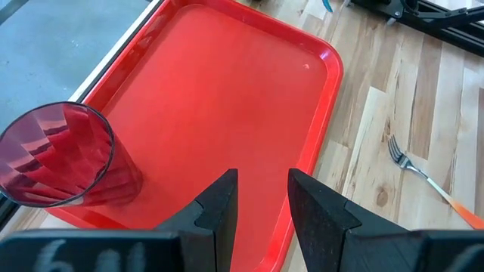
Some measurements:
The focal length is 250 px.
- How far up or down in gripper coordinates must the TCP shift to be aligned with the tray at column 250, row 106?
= 0.037 m down
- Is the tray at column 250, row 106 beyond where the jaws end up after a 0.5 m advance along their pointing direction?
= no
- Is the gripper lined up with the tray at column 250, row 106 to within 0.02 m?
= no
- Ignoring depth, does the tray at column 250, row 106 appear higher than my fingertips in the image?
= yes
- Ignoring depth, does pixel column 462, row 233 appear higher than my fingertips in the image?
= no
